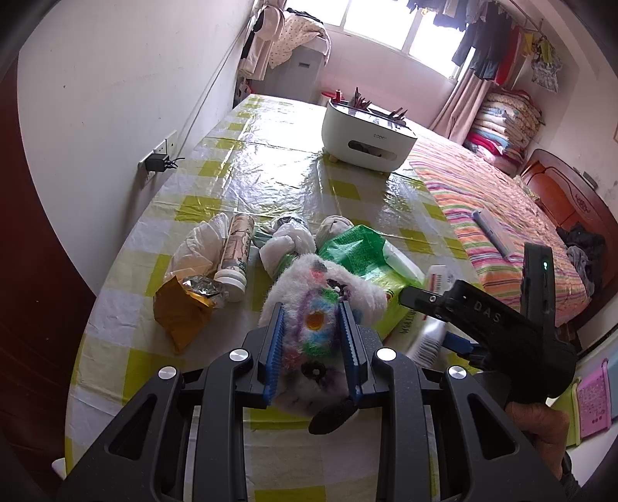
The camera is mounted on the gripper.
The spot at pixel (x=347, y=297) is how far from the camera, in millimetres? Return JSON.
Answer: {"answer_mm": 127}
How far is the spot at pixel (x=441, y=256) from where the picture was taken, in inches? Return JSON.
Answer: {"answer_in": 14.7}
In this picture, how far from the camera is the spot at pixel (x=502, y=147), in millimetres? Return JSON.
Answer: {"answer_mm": 1709}
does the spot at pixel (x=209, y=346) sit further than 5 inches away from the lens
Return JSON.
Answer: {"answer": true}
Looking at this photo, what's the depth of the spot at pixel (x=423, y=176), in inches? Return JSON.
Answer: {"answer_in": 25.5}
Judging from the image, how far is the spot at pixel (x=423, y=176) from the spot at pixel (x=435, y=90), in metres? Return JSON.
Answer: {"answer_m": 2.516}
